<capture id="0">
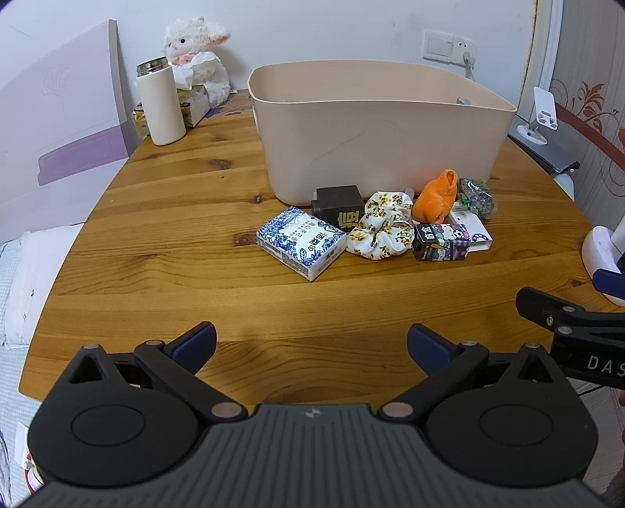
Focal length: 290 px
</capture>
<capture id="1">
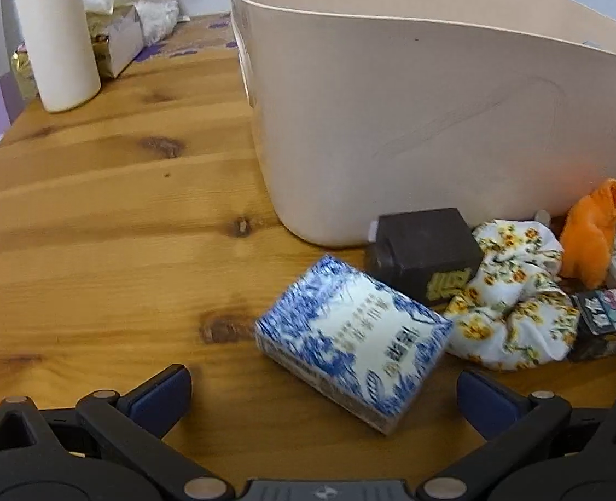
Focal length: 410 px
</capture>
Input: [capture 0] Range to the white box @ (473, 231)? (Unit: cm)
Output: 25.5 cm.
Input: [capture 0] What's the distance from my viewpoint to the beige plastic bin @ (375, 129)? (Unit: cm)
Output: 22.8 cm.
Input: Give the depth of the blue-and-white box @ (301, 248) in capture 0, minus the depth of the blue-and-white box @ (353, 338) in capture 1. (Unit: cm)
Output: 8.8 cm.
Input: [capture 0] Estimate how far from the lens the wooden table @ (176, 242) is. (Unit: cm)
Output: 27.1 cm.
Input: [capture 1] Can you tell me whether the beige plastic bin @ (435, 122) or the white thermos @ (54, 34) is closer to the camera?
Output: The beige plastic bin.
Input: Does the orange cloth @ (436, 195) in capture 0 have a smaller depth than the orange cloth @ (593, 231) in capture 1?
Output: No.
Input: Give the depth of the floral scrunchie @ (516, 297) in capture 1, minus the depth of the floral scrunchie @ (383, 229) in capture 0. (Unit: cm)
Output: -9.5 cm.
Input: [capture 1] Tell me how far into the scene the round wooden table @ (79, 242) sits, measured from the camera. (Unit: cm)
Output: 21.0 cm.
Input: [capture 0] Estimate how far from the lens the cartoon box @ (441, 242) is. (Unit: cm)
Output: 23.3 cm.
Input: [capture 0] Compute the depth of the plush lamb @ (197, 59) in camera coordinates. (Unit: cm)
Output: 45.9 cm.
